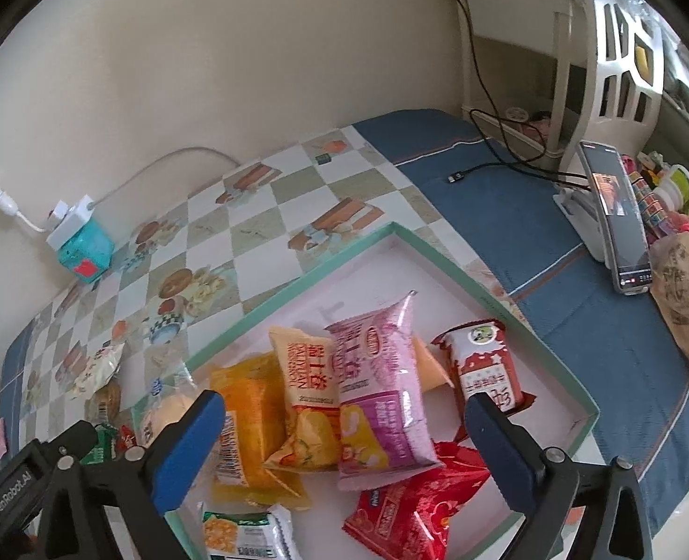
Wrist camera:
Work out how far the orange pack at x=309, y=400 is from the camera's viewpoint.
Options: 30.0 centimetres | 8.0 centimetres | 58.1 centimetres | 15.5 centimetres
15.5 centimetres

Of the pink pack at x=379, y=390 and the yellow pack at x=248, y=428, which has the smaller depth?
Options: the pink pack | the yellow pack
the pink pack

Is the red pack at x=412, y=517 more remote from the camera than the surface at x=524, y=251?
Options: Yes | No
No

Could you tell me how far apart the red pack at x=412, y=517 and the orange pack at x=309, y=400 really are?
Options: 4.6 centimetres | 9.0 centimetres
9.0 centimetres

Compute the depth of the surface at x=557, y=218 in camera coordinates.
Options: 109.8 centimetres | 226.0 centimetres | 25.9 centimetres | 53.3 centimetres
25.9 centimetres

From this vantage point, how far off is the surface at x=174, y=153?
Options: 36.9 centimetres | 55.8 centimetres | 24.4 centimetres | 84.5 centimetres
36.9 centimetres

